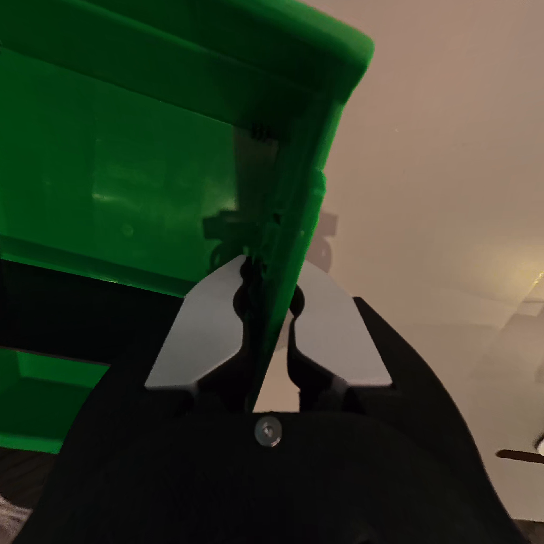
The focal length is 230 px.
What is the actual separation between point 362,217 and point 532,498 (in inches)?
24.27

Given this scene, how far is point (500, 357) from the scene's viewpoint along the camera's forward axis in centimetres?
26.8

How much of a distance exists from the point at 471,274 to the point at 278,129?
196 mm

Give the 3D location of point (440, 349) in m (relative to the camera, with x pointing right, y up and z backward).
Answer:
(0.165, -0.076, -0.223)

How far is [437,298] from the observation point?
0.201 m

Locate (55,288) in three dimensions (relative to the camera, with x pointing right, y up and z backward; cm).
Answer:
(-14.9, -1.2, -15.7)

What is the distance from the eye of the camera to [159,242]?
0.173m

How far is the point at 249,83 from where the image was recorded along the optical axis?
9.4 centimetres

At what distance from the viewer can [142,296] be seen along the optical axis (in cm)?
17.5

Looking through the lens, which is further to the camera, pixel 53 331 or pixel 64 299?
pixel 64 299

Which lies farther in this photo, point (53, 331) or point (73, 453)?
point (53, 331)

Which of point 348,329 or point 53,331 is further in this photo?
point 53,331

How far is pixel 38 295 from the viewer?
0.487ft

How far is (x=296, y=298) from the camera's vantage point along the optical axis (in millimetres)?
106

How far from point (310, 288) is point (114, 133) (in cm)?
15.8

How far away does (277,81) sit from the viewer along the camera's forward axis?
8.7 centimetres

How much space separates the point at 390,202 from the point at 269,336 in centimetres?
14.0
